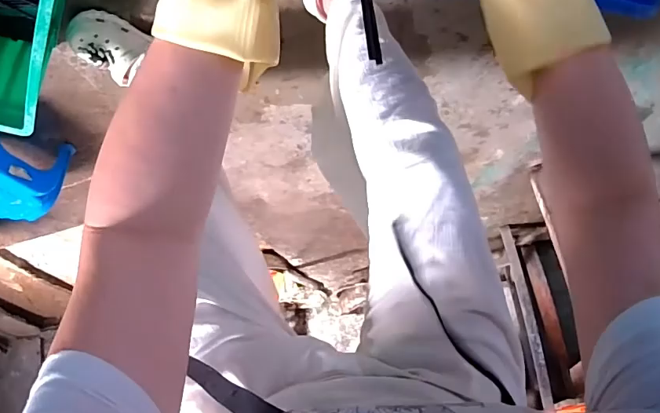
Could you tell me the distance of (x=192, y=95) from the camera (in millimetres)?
271

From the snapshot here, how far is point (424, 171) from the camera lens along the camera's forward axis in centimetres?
49.5

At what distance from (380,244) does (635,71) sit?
0.966 meters

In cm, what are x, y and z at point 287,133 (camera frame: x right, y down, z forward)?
(-10.0, -17.2, 112.5)

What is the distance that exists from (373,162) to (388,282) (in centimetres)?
14.0

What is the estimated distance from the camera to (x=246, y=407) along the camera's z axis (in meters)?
0.341

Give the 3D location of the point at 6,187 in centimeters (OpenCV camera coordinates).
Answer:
(-79.3, -2.8, 99.9)

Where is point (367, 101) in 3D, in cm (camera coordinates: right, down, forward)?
(4.8, -12.8, 58.5)

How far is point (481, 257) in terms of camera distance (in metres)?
0.480

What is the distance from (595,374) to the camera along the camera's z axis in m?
0.245

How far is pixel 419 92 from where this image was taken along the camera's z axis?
569 mm

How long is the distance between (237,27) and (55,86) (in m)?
0.909

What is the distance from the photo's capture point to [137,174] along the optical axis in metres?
0.260

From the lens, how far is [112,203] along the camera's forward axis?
26.1cm

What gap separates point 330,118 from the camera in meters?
0.680
